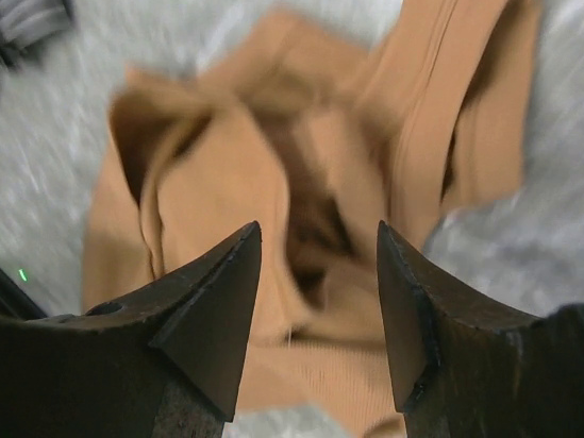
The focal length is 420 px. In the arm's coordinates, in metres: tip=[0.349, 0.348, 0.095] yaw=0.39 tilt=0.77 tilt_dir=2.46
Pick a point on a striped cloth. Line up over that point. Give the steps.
Striped cloth: at (23, 6)
Spot straight below the gripper: (364, 200)
Error right in the image ≈ -0.250 m
Error up in the image ≈ 0.105 m
Image right, in the arm's axes = (cos(yaw), sin(yaw)) = (cos(0.39), sin(0.39)) = (0.925, 0.380)
Image up, in the arm's axes = (-sin(yaw), cos(yaw)) = (-0.380, 0.925)
Move = error right × image right + error up × image up = -0.250 × (0.925, 0.380) + 0.105 × (-0.380, 0.925) = (-0.271, 0.002) m
New position = tip + move = (0.349, 0.348) + (-0.271, 0.002) = (0.078, 0.350) m
Distance to move = √((-0.271)² + 0.002²) = 0.271 m
Lined up already (within 0.02 m)? 0.271 ≥ 0.02, so no
